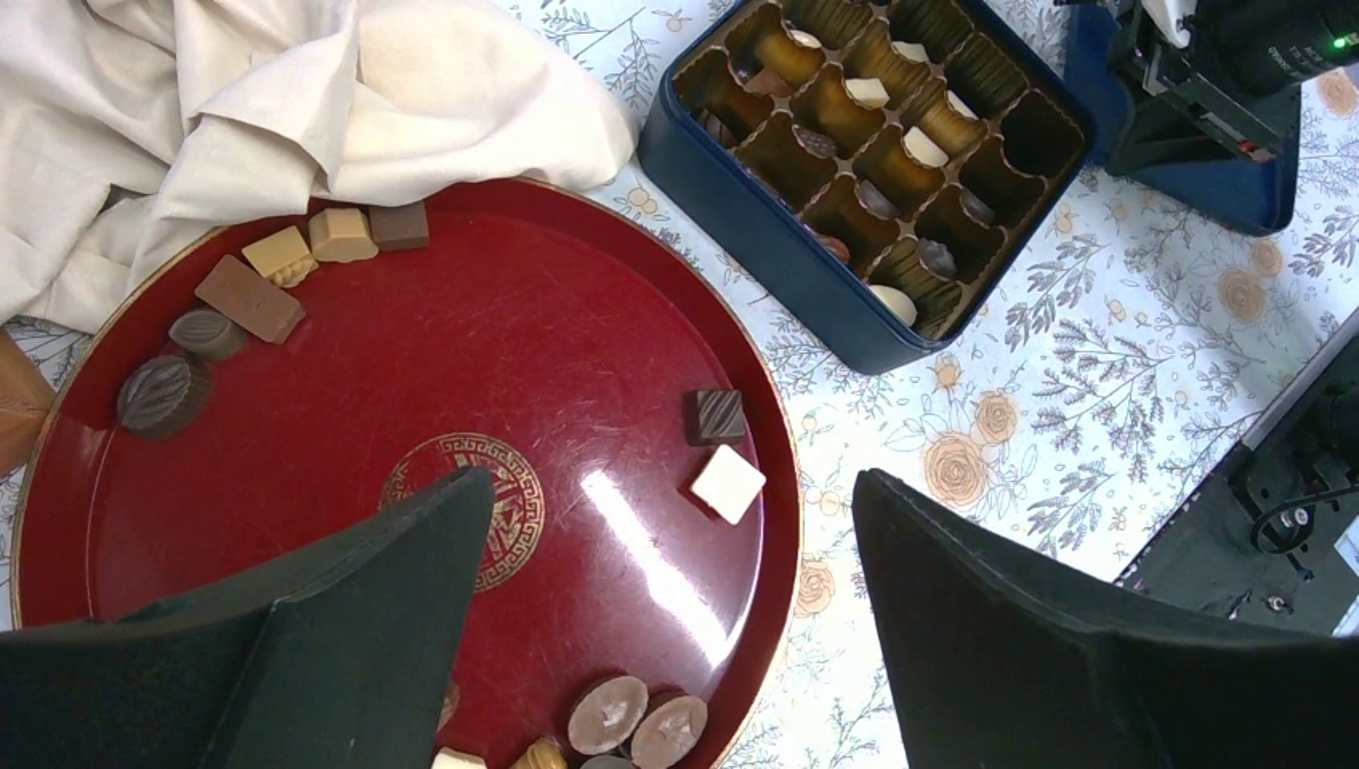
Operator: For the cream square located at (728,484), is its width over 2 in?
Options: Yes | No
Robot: No
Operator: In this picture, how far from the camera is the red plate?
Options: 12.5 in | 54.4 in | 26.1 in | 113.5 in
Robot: 12.5 in
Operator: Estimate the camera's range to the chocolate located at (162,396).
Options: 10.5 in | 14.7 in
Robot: 10.5 in
